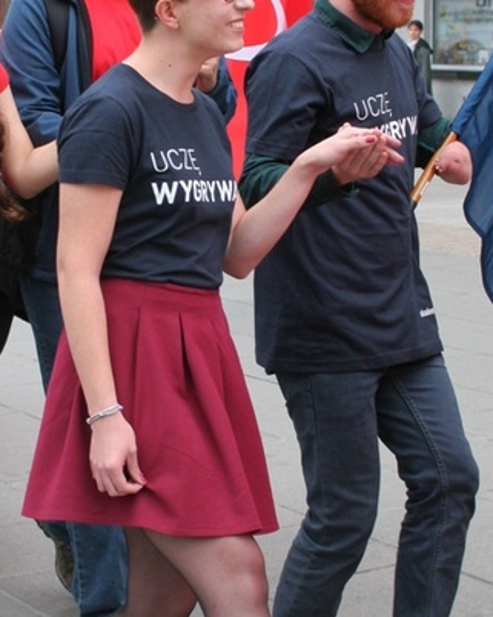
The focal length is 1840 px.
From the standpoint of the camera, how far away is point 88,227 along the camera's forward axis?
3487 mm

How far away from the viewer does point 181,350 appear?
3566 mm

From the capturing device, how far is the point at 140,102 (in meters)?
3.54

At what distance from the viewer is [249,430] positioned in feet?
12.1

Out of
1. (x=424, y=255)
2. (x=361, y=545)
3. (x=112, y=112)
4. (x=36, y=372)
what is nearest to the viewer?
(x=112, y=112)

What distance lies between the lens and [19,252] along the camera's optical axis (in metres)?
4.80

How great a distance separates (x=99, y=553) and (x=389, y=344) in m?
1.04

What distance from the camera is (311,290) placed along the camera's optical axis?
4.06m

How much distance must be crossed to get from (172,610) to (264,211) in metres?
0.81

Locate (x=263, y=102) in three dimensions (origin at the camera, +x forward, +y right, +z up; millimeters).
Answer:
(4018, 37, 450)

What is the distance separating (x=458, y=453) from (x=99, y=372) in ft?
3.46

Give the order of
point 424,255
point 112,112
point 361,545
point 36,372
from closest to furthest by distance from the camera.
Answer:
point 112,112
point 361,545
point 36,372
point 424,255

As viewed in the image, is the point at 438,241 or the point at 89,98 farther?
the point at 438,241

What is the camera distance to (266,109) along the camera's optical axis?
401cm

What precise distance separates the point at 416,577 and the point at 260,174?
39.4 inches

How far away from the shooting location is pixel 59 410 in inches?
143

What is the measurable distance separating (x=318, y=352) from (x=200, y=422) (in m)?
0.57

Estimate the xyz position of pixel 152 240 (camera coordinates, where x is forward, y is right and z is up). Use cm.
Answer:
(358, -18, 13)

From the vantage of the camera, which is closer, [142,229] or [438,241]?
[142,229]

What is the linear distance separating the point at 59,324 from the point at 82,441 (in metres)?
1.24

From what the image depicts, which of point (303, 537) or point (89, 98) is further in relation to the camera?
point (303, 537)

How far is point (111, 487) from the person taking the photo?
3437 millimetres

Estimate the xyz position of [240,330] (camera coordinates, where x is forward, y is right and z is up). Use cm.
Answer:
(1016, -3, -12)
